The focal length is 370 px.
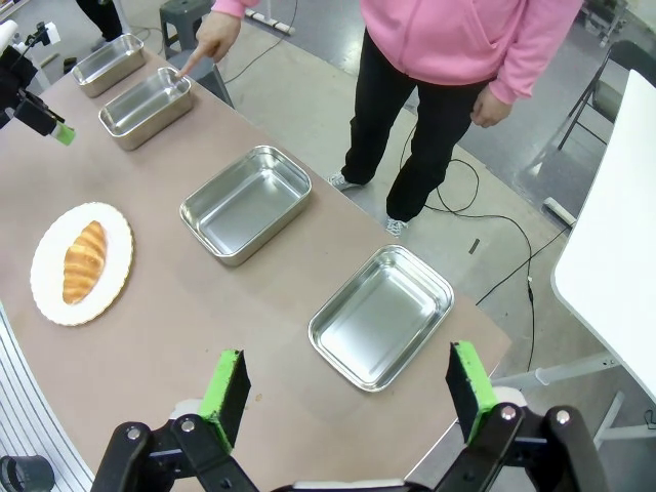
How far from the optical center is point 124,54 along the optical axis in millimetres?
773

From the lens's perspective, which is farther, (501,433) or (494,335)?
(494,335)

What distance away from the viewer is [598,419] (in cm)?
124.3

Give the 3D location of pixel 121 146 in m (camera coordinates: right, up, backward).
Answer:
(-0.404, 0.209, -0.623)

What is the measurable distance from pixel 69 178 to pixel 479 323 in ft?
2.63

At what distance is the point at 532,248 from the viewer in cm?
159.5

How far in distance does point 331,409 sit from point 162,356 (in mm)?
253

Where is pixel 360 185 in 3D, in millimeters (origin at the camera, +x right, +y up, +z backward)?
(146, 318, -1697)

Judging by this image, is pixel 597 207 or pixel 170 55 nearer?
pixel 597 207

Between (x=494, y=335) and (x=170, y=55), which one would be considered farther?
(x=170, y=55)

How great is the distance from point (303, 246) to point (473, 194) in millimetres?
1391

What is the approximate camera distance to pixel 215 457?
8.0 centimetres

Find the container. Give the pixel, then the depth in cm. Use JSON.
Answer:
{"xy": [149, 103], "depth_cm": 68.9}

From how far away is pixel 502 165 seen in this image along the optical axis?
1798mm

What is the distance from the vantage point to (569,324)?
143.7 centimetres

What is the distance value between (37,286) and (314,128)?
5.235ft

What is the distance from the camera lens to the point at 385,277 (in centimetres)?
53.7

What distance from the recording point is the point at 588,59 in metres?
2.38
